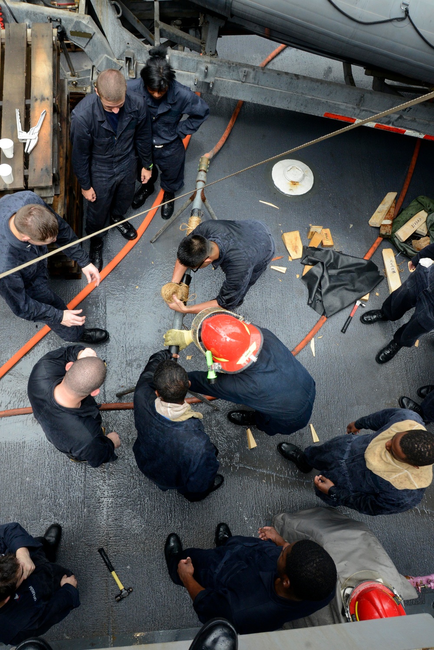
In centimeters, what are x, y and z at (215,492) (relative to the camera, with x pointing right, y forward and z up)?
(-2, 365, -156)

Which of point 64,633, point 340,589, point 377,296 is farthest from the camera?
point 377,296

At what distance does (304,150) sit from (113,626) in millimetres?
5672

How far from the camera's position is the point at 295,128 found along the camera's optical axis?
5.45 meters

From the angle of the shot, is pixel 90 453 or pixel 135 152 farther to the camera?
pixel 135 152

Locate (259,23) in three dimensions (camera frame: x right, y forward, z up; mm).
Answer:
(449, 4152, 3204)

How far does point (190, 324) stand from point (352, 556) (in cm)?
256

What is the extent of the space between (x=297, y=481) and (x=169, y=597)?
1494mm

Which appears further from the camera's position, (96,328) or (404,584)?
(96,328)

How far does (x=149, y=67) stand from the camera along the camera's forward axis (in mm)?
3596

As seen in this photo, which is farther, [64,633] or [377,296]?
[377,296]

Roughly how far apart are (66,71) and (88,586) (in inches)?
214

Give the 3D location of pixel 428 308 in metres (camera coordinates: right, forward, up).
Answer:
(1.97, 3.64, 0.15)

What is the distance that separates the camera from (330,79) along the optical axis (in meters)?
5.91

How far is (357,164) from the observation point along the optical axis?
17.6 ft

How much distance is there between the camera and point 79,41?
4.21 meters

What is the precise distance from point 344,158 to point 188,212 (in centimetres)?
238

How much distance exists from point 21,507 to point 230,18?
17.6 feet

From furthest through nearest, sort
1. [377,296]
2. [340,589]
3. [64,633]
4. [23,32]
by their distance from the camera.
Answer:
[377,296] > [23,32] > [64,633] > [340,589]

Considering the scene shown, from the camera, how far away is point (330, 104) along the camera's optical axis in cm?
448

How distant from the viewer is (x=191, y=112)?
4.01 meters

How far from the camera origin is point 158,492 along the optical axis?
11.7 ft

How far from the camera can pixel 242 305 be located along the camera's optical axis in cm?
441
